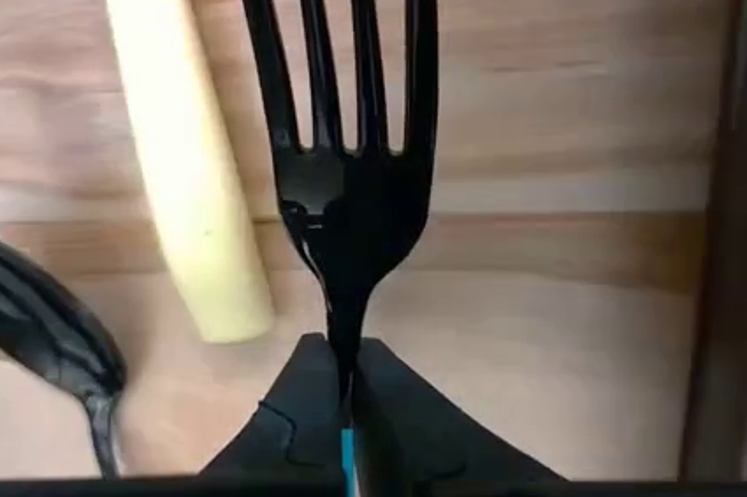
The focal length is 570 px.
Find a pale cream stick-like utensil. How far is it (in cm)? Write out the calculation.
Position in the image: (181, 141)
Endpoints: (136, 154), (226, 130)
Span in pixels = √((226 - 136)² + (154 - 130)²) = 93 px
True span ≈ 1.9 cm
Depth = focal length × true span / span in pixels = 570 × 1.9 / 93 = 11.6 cm
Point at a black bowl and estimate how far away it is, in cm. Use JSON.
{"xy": [23, 306], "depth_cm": 13.8}
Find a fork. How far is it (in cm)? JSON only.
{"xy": [350, 211], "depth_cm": 9.3}
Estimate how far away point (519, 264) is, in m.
0.112
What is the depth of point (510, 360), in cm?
12.0
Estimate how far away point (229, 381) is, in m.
0.147
